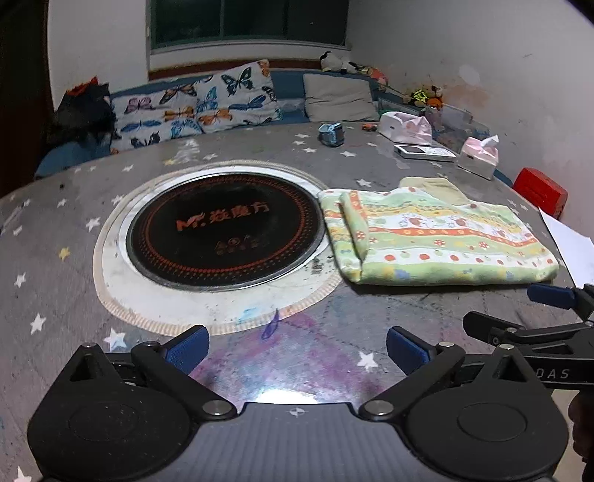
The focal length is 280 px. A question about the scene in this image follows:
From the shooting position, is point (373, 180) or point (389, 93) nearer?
point (373, 180)

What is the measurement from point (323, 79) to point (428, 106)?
83.9 centimetres

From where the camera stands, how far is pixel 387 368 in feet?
0.59

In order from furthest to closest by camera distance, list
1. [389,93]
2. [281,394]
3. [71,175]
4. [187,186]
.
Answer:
[389,93] > [71,175] > [187,186] > [281,394]

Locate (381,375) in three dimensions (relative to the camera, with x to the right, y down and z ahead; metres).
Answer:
(0.060, 0.095, 0.175)

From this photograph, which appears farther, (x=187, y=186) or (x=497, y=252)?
(x=187, y=186)

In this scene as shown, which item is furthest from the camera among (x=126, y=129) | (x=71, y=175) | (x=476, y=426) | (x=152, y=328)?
(x=126, y=129)

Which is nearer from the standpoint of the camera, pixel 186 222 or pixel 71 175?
pixel 186 222

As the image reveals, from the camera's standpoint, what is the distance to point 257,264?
0.859 feet

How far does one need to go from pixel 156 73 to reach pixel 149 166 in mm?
1942

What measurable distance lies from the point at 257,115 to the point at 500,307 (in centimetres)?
189.8

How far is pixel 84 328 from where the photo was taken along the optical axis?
0.18 metres

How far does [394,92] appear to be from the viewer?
2.11m

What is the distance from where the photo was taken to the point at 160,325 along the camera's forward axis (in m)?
0.20

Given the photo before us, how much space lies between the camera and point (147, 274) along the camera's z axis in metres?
0.24

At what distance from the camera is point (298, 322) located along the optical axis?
8.26 inches

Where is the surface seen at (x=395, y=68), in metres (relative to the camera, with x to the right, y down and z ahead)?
(0.906, -1.629, 2.108)

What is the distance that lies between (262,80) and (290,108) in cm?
33.9

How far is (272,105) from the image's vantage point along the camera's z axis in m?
1.84

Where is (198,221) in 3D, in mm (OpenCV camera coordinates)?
(-116, -24, 314)

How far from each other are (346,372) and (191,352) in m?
0.11

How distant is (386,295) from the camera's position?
235 mm

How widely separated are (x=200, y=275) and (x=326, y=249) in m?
0.13
